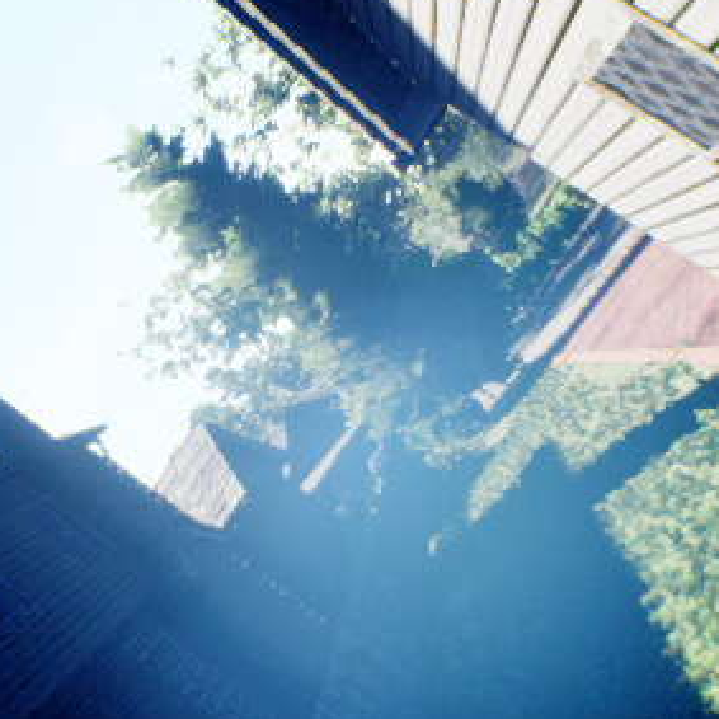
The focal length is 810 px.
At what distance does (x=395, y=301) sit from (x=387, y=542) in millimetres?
12744

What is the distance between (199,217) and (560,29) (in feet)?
72.9

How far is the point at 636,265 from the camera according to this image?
17281mm

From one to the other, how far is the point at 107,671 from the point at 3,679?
1.71 meters

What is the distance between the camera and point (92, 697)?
10036 millimetres

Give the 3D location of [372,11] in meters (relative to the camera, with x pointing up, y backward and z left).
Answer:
(2.15, -5.19, -0.04)

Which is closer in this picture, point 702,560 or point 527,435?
point 702,560

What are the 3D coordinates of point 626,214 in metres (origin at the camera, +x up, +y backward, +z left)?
(1.01, -6.10, -1.84)

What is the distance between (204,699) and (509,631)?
5.61 m

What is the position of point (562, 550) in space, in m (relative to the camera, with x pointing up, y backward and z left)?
(-1.89, -8.23, -1.93)

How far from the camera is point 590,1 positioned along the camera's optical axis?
11.0 feet

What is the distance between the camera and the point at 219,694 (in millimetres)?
11902

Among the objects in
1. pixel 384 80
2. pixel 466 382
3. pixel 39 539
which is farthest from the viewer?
pixel 466 382

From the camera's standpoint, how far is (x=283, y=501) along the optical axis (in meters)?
22.1

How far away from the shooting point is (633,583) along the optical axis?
6230mm

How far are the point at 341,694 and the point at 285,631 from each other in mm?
6449

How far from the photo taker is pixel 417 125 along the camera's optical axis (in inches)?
249

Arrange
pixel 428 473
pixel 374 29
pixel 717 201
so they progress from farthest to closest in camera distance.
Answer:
1. pixel 428 473
2. pixel 374 29
3. pixel 717 201

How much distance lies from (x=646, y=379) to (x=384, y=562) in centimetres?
469

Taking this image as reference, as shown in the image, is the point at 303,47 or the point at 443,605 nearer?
the point at 303,47

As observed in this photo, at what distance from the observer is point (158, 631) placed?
12415 mm

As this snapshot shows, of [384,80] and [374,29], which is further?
[384,80]

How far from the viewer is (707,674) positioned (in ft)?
14.5
